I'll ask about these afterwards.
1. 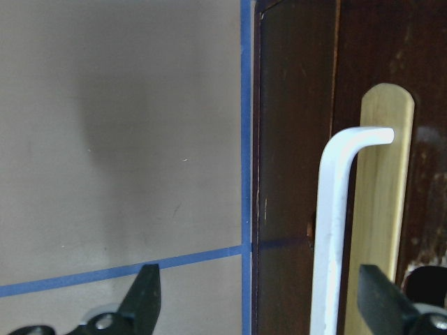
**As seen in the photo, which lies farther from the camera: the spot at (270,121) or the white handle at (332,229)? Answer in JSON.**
{"answer": "spot at (270,121)"}

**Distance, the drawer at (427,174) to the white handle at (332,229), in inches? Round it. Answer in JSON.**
{"answer_in": 2}

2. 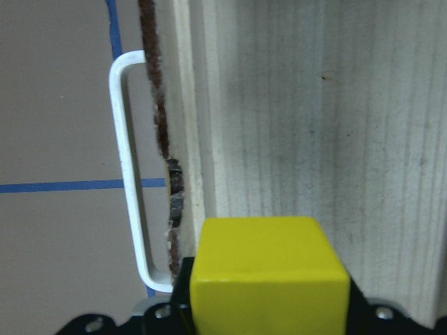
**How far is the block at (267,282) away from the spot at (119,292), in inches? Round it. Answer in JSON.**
{"answer_in": 15}

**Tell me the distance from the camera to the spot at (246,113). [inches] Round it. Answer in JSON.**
{"answer_in": 10}

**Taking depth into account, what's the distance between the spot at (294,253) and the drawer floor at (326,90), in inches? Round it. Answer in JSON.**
{"answer_in": 6}

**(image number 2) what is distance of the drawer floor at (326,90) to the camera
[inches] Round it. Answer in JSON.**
{"answer_in": 9}

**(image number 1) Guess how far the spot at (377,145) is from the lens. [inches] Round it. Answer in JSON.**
{"answer_in": 6}

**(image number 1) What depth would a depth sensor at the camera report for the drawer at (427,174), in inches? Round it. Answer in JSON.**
{"answer_in": 6}

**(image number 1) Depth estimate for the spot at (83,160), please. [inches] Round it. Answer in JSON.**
{"answer_in": 11}

